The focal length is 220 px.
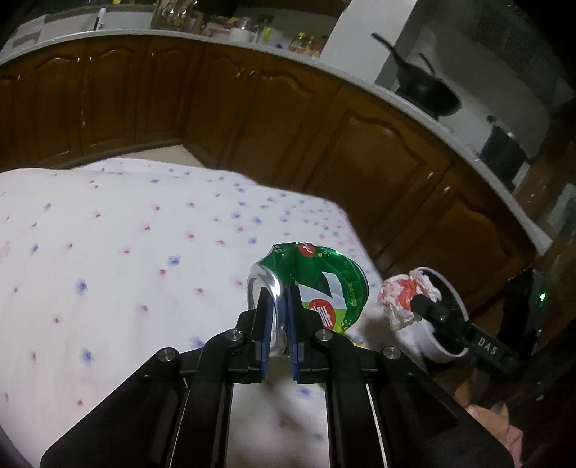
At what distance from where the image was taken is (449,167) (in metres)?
0.495

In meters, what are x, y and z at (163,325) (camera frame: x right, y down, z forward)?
(-0.104, 0.081, 0.173)

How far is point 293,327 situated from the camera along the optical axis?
0.279ft

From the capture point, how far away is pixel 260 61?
749mm

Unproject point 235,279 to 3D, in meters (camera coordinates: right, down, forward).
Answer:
(-0.047, 0.046, 0.240)

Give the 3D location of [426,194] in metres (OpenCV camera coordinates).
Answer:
(0.467, -0.134, 0.574)

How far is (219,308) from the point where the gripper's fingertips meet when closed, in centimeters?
10.3

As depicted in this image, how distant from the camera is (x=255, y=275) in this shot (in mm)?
133

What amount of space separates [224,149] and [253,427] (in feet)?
3.805

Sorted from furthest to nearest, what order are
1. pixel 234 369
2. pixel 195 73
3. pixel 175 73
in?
pixel 195 73 > pixel 175 73 > pixel 234 369

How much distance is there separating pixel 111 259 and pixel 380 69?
1.137m

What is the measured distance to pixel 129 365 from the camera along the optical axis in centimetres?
13.3

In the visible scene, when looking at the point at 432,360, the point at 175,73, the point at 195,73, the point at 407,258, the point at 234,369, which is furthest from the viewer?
the point at 195,73

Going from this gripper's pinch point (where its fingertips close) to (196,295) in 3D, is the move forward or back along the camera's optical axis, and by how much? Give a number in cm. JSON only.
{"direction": "forward", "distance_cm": 7.8}

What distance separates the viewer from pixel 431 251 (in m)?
0.622

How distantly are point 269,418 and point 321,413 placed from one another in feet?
0.170

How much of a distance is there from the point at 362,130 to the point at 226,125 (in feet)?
2.274

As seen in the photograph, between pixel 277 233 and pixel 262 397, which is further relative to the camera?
pixel 277 233

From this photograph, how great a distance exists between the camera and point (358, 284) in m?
0.148

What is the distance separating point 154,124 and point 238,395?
1.404m

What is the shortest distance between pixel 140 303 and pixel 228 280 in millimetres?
98

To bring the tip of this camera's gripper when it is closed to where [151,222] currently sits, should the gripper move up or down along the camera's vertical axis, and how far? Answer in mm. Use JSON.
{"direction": "up", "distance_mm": 53}

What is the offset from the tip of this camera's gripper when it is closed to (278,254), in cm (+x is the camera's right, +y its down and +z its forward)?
(0.1, -2.4, 1.3)

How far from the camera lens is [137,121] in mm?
957

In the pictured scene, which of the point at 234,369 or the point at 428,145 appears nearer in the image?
the point at 234,369

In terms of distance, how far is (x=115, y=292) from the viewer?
170mm

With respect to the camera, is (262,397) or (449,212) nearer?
(262,397)
